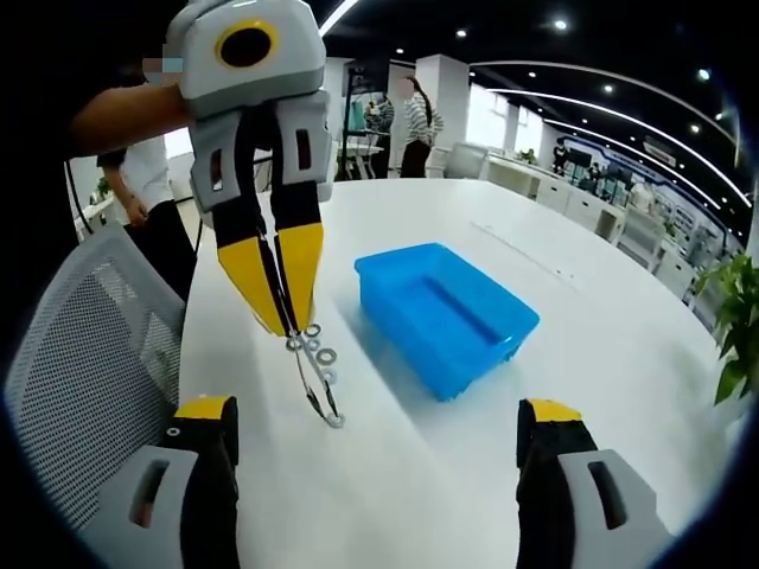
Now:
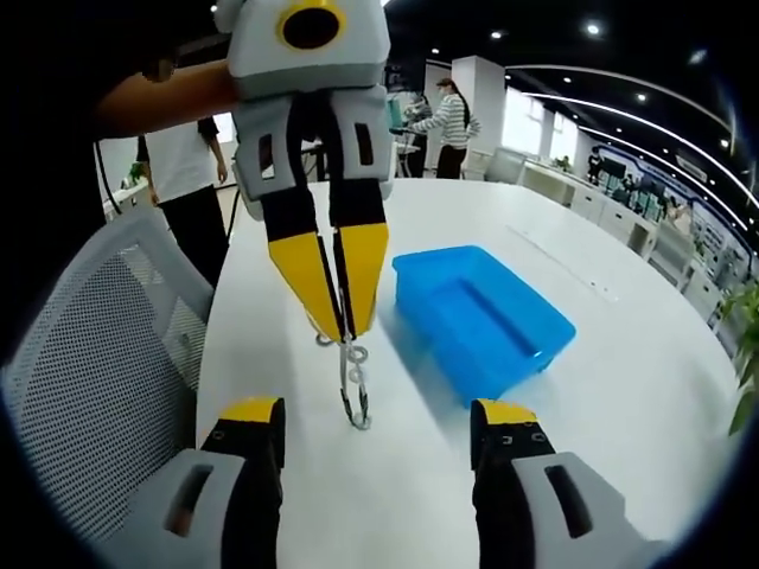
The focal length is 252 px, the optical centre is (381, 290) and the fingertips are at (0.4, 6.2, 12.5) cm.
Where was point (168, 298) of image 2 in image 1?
[143, 314]
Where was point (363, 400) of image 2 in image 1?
[330, 399]
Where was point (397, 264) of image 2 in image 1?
[360, 267]
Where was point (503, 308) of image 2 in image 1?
[466, 302]
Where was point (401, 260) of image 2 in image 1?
[363, 262]
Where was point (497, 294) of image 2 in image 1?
[460, 289]
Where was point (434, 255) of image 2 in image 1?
[396, 255]
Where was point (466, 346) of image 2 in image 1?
[429, 341]
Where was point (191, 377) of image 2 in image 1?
[170, 392]
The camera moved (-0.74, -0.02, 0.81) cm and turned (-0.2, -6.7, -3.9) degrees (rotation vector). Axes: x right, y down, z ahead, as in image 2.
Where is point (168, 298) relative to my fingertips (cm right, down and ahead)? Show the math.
Match in image 1: (143, 314)
Lens distortion: too large to triangulate
Estimated depth ≈ 21.0 cm
Right of the camera ≈ -24.1 cm
Down from the camera ≈ 0.9 cm
Offset = (right, down, depth) − fingertips = (-24.1, 0.9, 21.0) − (0.4, 6.2, 12.5) = (-24.5, -5.3, 8.5) cm
Between the fingers? no
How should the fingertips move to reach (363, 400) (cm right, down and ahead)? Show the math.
Match in image 1: (330, 399)
Lens distortion: small
Corrected for the turn = (330, 399) rotated by (0.2, 6.7, 3.9) degrees = (353, 393)
Shift in x = 353 − 363 = -10 px
Pixels from centre = 353 − 381 = -28 px
Depth = (focal length × move right − pixels from centre × move ahead) ÷ shift = (252 × (-0.74) − (-28) × 0.81) ÷ (-10) = (-186.48 − (-22.68)) ÷ (-10) = -163.8 ÷ (-10) = 16.4 cm
Right of the camera ≈ -1.2 cm
Down from the camera ≈ 7.7 cm
Offset = (right, down, depth) − fingertips = (-1.2, 7.7, 16.4) − (0.4, 6.2, 12.5) = (-1.6, 1.5, 3.9) cm
Between the fingers? no
